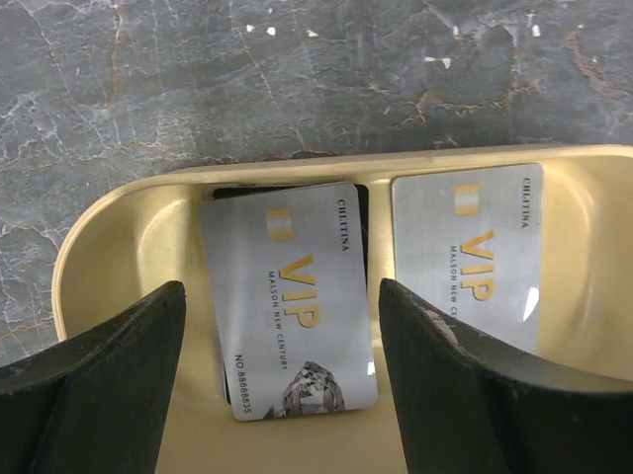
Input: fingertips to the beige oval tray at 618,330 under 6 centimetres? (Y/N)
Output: N
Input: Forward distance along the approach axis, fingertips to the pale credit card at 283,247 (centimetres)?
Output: 1.2
